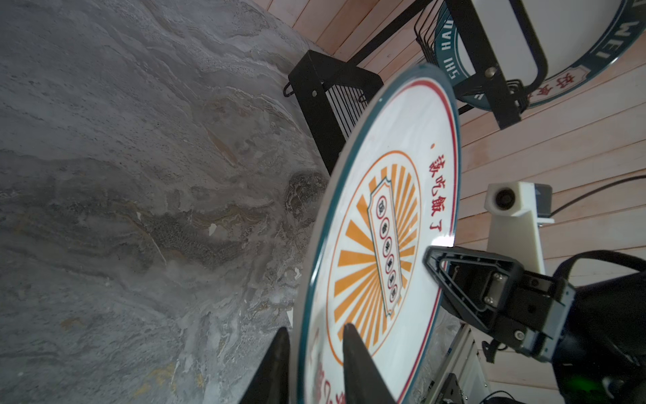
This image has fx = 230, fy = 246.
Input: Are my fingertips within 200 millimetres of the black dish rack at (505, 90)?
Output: No.
